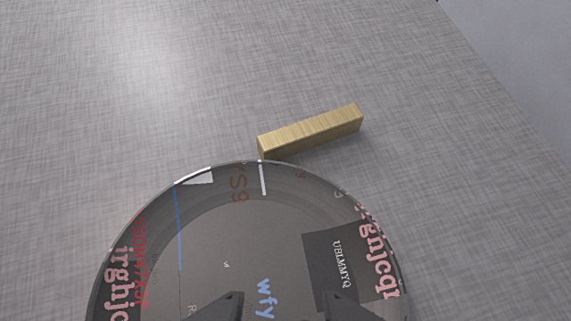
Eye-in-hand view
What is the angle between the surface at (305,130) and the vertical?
about 89°
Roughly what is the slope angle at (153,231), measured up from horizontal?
about 25°
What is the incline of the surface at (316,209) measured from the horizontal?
about 22°
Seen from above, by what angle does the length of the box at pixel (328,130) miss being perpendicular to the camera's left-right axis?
about 64°
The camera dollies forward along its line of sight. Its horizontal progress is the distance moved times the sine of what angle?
about 29°
